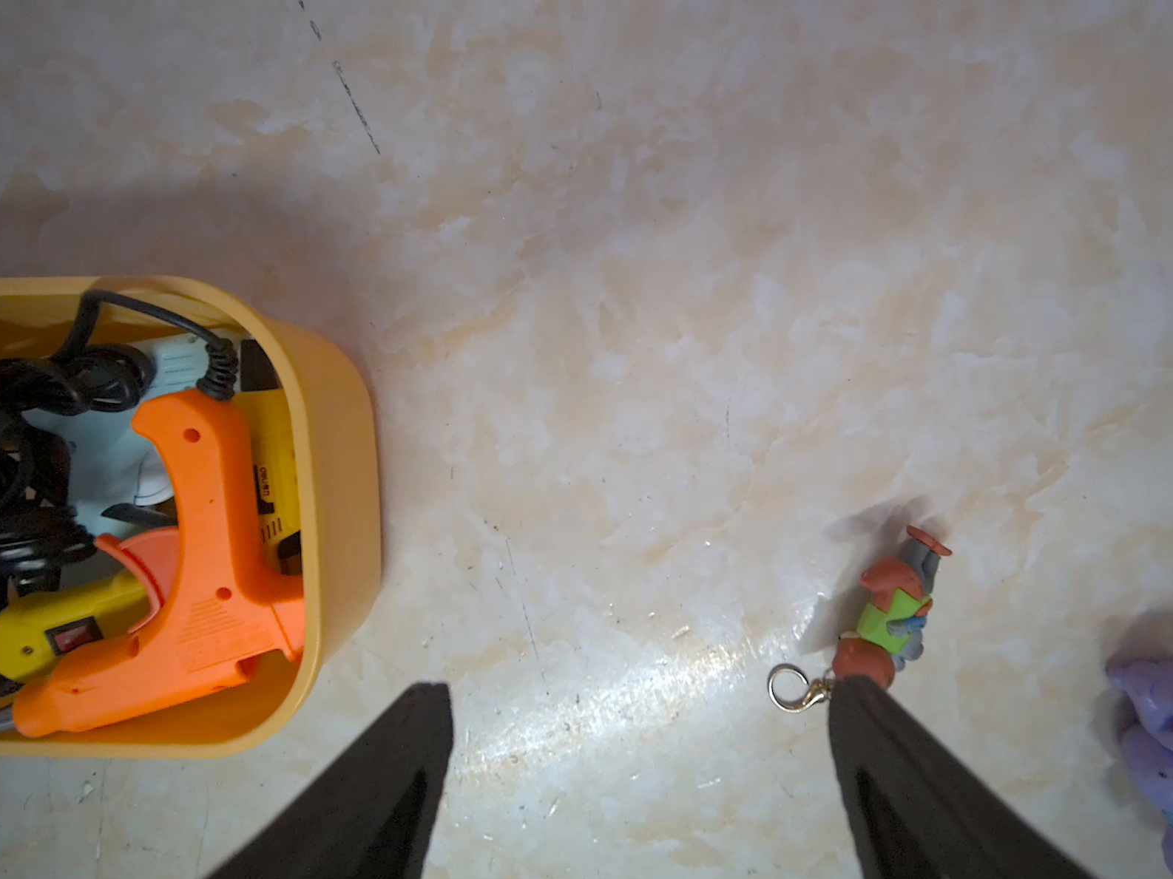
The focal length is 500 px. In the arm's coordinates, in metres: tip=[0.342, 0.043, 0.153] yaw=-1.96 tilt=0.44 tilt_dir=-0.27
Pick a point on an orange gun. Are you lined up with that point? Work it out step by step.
Orange gun: at (205, 552)
Going straight down, the gripper lands at: (652, 541)
Error right in the picture ≈ -0.166 m
Error up in the picture ≈ 0.007 m (measured parallel to the ground, though from here the point appears below the landing spot)
Picture right, in the arm's axes = (cos(yaw), sin(yaw)) = (cos(-1.96), sin(-1.96)) = (-0.379, -0.925)
Picture up, in the arm's axes = (-sin(yaw), cos(yaw)) = (0.925, -0.379)
Move = error right * picture right + error up * picture up = -0.166 * (-0.379, -0.925) + 0.007 * (0.925, -0.379) = (0.069, 0.151) m
Target = tip + move = (0.342, 0.043) + (0.069, 0.151) = (0.411, 0.194) m
Distance to move = sqrt(0.069^2 + 0.151^2) = 0.166 m
Lined up (within 0.02 m)? 0.166 >= 0.02, so no
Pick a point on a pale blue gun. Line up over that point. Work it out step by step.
Pale blue gun: at (112, 453)
Going straight down, the gripper lands at: (652, 541)
Error right in the picture ≈ -0.238 m
Error up in the picture ≈ 0.040 m
Picture right, in the arm's axes = (cos(yaw), sin(yaw)) = (cos(-1.96), sin(-1.96)) = (-0.379, -0.925)
Picture up, in the arm's axes = (-sin(yaw), cos(yaw)) = (0.925, -0.379)
Move = error right * picture right + error up * picture up = -0.238 * (-0.379, -0.925) + 0.040 * (0.925, -0.379) = (0.127, 0.205) m
Target = tip + move = (0.342, 0.043) + (0.127, 0.205) = (0.469, 0.248) m
Distance to move = sqrt(0.127^2 + 0.205^2) = 0.241 m
Lined up to begin with (within 0.02 m)? 0.241 >= 0.02, so no
